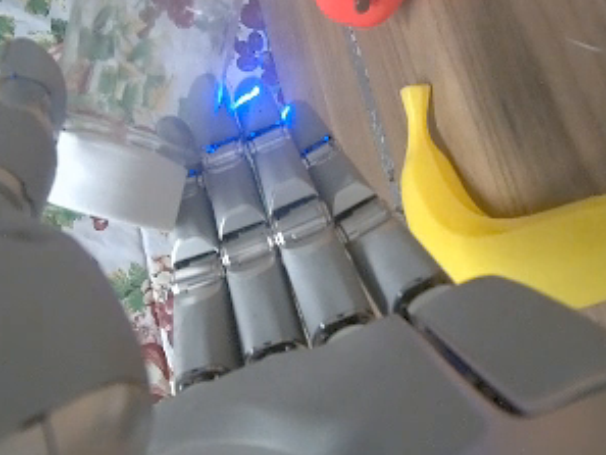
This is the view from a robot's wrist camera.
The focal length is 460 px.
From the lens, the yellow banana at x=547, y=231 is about 162 mm away.
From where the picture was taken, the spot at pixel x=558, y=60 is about 181 mm away.
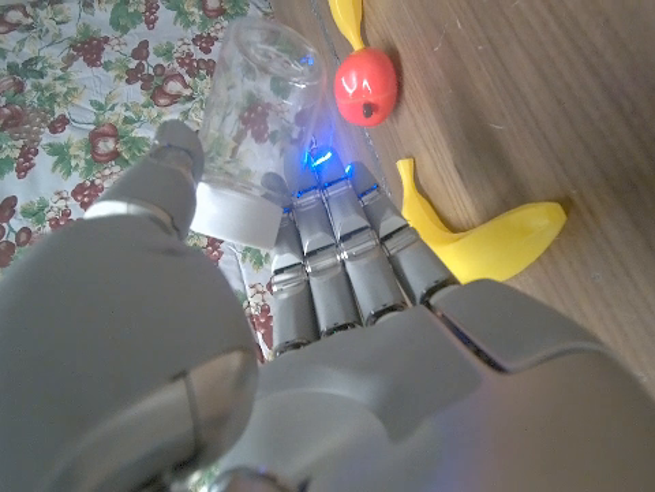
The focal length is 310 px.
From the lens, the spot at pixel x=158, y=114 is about 671 mm away.
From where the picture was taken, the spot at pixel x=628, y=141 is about 119 mm away.
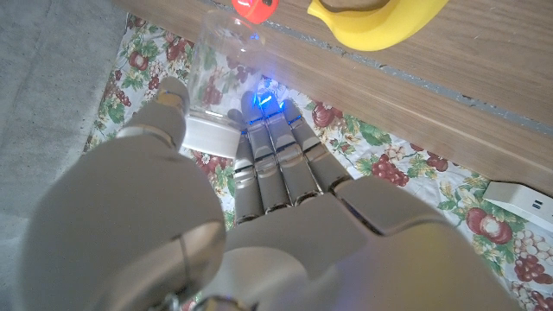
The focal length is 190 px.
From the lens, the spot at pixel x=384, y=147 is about 516 mm away.
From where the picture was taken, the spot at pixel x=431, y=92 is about 280 mm away.
